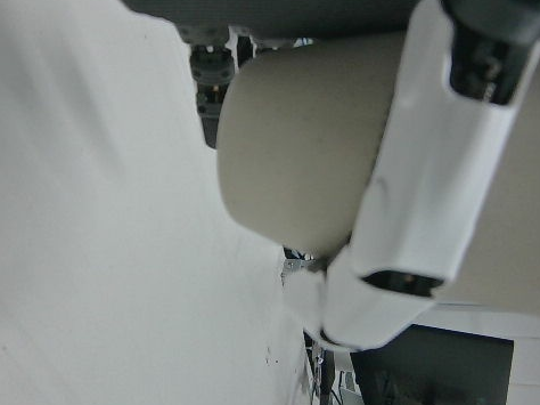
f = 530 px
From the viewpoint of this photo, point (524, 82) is 7.3 centimeters away.
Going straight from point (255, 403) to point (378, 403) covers 78.5 centimeters.
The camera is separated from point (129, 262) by 36.4 centimeters.
